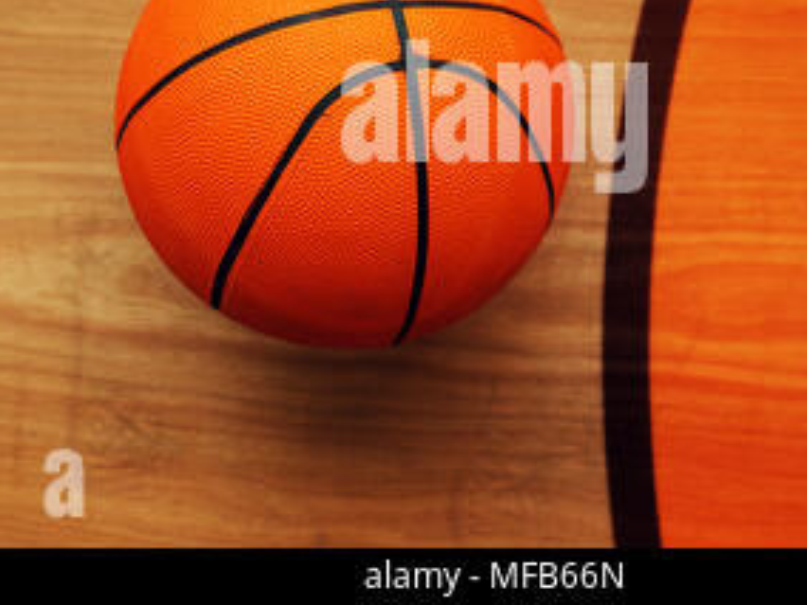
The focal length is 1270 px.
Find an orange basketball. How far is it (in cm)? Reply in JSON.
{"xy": [342, 123], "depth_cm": 64.8}
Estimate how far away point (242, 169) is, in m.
0.659
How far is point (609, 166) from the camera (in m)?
0.880
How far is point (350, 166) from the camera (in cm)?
65.1
